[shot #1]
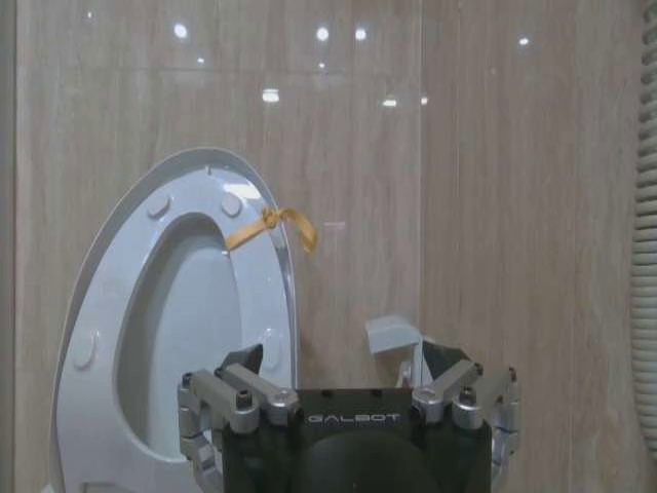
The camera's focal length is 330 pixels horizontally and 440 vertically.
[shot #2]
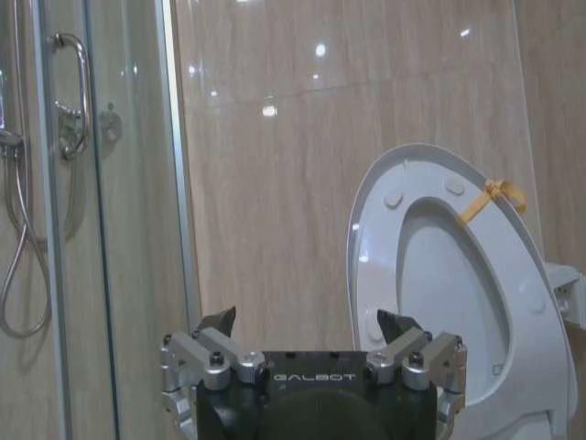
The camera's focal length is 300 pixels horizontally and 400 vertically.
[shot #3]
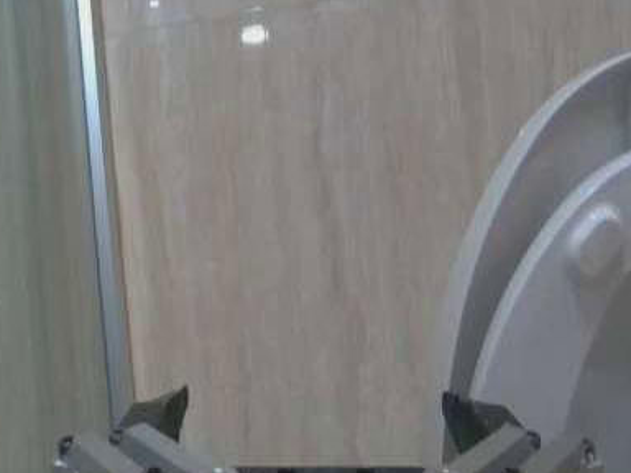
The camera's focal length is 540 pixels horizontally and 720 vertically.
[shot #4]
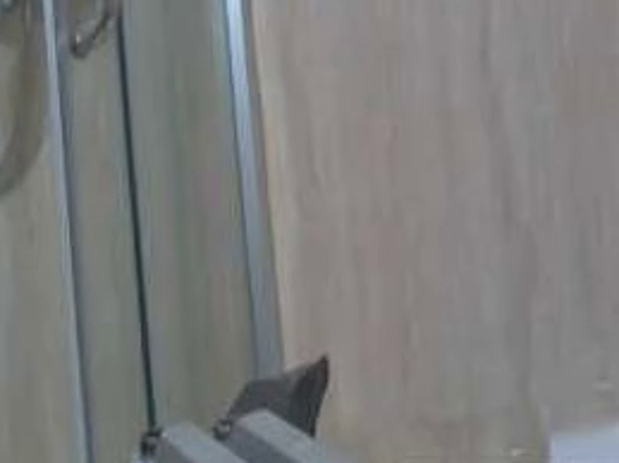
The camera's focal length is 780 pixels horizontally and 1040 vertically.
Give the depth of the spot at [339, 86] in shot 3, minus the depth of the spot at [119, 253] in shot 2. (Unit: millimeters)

371 millimetres.

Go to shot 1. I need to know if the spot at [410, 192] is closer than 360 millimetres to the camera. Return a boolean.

False

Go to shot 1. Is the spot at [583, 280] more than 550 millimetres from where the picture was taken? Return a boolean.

False

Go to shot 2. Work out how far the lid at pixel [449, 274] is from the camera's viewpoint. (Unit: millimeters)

630 millimetres.

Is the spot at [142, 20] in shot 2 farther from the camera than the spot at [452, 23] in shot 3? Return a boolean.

False

